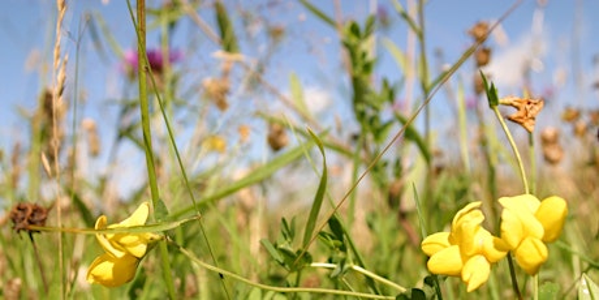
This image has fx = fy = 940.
**Work out how far the green leaf near 119,228 is from the flower stem near 363,273.**
3.1 in

